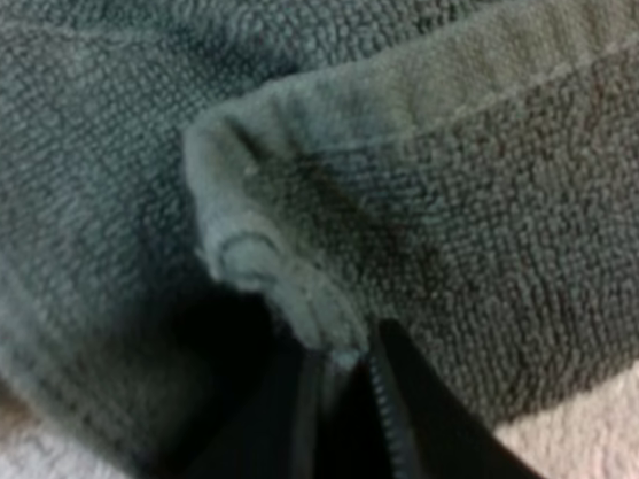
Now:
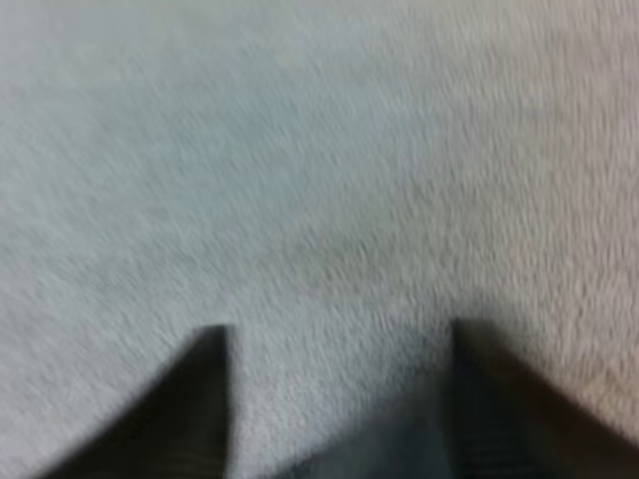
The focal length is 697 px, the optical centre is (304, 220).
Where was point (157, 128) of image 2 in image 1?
out of view
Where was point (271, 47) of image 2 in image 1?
out of view
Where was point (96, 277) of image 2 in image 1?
out of view
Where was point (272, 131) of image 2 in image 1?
out of view
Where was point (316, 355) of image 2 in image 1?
out of view
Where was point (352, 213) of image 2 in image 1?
out of view
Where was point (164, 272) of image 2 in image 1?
out of view
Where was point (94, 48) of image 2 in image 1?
out of view
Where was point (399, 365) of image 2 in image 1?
out of view
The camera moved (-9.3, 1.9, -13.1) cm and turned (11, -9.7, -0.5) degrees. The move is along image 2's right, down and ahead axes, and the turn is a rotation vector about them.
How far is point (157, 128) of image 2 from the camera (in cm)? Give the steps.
Same point in image 1: out of view, so can't triangulate
Estimated depth ≈ 30.9 cm
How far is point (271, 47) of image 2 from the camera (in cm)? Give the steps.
Same point in image 1: out of view, so can't triangulate
Estimated depth ≈ 30.9 cm
